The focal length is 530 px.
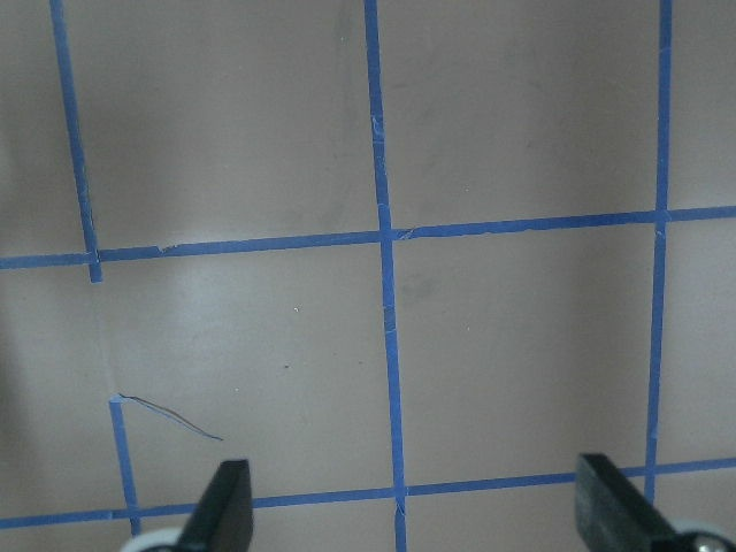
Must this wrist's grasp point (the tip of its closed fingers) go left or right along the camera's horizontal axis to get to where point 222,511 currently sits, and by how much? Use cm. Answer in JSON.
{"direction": "left", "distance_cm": 4.5}

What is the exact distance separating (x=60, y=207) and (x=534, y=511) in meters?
0.50

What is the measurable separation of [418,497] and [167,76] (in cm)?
42.6

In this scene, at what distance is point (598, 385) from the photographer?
0.49 meters

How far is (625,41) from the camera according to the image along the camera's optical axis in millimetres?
432

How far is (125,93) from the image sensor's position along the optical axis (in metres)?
0.42

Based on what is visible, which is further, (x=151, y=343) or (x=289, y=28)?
(x=151, y=343)

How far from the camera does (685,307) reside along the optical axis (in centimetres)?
47.5

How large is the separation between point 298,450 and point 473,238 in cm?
24.6

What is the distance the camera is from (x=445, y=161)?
1.457 ft

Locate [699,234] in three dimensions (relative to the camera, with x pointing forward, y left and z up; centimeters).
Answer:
(46.4, -28.6, 3.7)

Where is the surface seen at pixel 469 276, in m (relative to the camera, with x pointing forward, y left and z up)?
(0.463, -0.086, 0.000)

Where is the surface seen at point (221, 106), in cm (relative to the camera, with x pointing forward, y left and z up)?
(42.9, 12.0, 13.6)

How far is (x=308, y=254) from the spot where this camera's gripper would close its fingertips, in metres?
0.31

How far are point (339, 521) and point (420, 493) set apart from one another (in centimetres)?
8.0

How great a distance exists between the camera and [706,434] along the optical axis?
0.50 metres

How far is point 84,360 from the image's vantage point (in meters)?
0.46

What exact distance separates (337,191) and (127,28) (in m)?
0.21

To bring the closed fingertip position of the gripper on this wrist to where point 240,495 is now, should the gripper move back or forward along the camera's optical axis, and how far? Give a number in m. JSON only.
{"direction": "back", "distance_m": 0.025}

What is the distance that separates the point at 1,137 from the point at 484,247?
405 millimetres

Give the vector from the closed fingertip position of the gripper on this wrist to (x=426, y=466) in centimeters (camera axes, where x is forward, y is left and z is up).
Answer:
(33.4, -4.0, -11.8)

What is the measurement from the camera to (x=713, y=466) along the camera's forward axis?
50.6 centimetres

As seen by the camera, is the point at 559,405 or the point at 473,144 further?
the point at 559,405

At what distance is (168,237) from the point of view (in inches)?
17.58
